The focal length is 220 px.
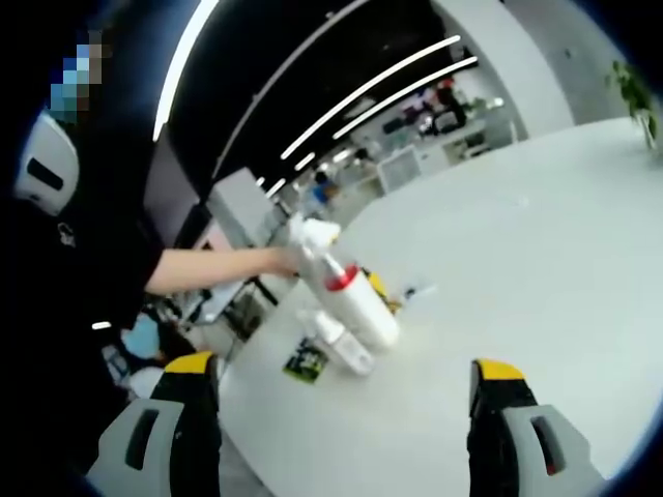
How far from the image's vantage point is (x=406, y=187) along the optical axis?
1.016 meters

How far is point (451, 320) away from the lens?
25.7 centimetres

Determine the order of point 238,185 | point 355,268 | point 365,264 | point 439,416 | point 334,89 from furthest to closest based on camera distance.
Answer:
point 238,185, point 334,89, point 365,264, point 355,268, point 439,416

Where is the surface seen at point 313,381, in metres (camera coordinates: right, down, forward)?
(-0.049, 0.191, 0.307)

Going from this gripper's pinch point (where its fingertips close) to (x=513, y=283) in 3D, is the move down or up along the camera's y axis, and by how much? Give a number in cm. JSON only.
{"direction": "up", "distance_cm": 2.5}

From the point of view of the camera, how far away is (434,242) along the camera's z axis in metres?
0.443

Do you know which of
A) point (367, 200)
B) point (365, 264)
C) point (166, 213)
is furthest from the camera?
point (367, 200)

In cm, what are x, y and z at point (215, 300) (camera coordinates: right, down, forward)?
(-52.2, 16.5, 77.3)

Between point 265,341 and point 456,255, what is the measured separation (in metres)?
0.498

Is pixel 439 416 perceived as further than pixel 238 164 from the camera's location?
No

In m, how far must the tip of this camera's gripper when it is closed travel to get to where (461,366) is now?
0.145

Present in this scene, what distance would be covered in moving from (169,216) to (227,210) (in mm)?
3789

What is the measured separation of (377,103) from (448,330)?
17.502 ft

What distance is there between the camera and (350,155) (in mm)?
5011

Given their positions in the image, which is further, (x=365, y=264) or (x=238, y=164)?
(x=238, y=164)

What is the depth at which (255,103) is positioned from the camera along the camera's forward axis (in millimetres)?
2366

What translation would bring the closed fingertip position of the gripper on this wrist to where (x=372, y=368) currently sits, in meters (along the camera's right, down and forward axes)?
(0.026, 0.089, 0.140)

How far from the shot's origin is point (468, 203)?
0.491 metres

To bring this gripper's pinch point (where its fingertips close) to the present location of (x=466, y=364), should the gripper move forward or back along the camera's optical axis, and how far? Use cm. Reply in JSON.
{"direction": "forward", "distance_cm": 6.3}

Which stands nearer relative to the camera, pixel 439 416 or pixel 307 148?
pixel 439 416

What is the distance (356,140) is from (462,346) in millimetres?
5444

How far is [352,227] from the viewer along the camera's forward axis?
982 millimetres

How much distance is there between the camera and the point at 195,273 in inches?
13.52

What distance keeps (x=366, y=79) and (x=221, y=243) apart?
4.768 m

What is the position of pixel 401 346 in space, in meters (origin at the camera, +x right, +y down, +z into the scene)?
(0.076, 0.116, 0.274)

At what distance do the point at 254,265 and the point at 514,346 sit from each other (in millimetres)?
415

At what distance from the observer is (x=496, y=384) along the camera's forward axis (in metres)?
0.069
